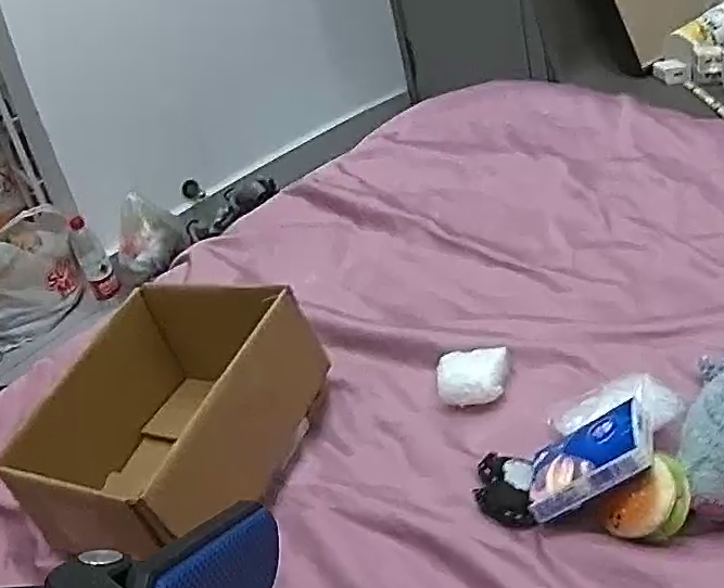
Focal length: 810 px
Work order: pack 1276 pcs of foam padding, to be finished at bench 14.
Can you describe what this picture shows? A pink cloth is spread out with an open cardboard box, a white wad and a cluster of small items including a blue packet on it, while a bottle and plastic bags stand near the wall.
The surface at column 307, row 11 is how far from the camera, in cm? 182.5 cm
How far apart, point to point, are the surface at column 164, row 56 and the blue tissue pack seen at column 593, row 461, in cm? 149.7 cm
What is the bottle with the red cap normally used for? Holding a drink
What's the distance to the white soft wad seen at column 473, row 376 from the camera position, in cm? 52.7 cm
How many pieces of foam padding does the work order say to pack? The work order says to pack 1276 pcs of foam padding.
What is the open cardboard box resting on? The open cardboard box is on a pink cloth.
